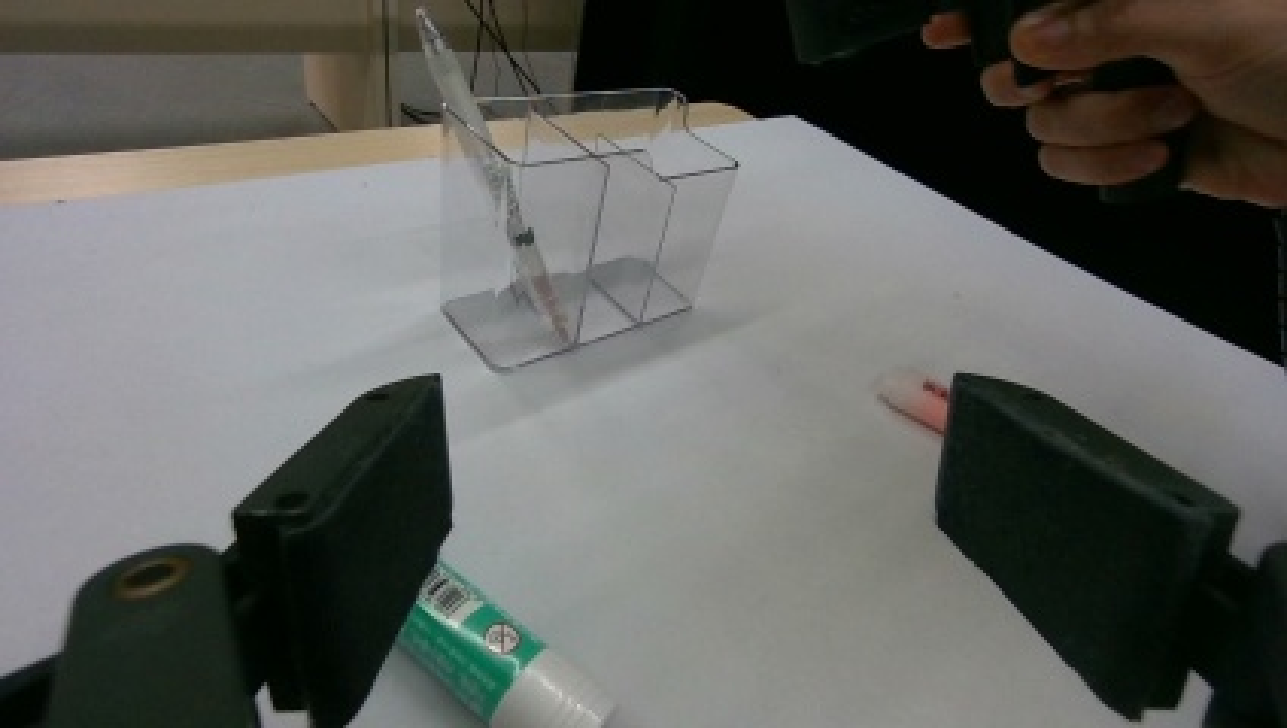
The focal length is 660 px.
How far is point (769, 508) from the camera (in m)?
0.267
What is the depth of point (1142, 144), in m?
0.235
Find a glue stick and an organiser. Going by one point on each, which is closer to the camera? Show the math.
Glue stick: at (520, 687), depth ~ 17.0 cm
Organiser: at (587, 180), depth ~ 25.5 cm
Comparison: 17.0 < 25.5
Closer to the camera: glue stick
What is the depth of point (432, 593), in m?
0.184
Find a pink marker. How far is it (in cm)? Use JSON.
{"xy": [915, 395], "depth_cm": 32.7}
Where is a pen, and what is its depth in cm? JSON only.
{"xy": [444, 68], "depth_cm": 25.3}
